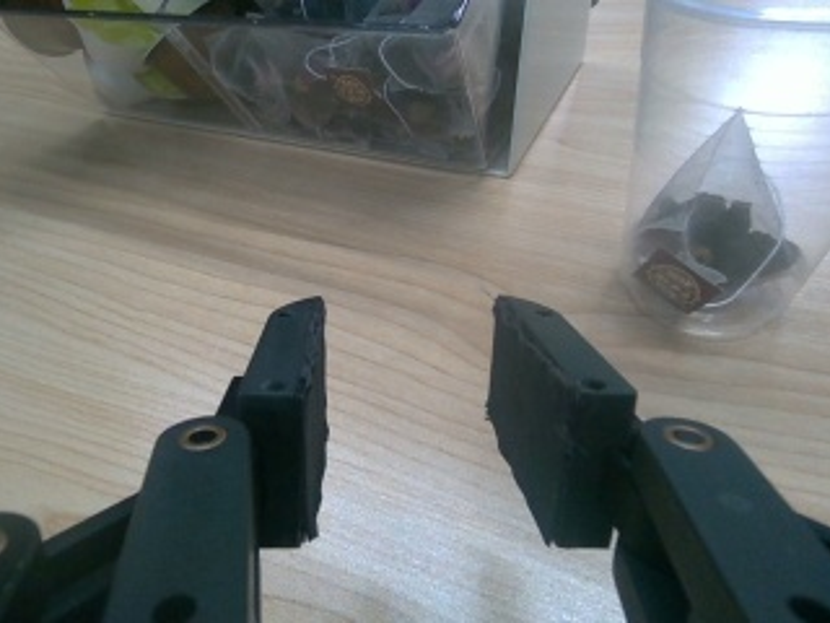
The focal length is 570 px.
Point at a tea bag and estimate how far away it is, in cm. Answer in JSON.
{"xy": [711, 247], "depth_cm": 15.3}
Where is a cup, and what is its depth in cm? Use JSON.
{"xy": [774, 128], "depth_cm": 12.1}
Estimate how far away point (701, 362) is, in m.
0.165
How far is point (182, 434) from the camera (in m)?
0.069
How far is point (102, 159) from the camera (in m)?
0.310
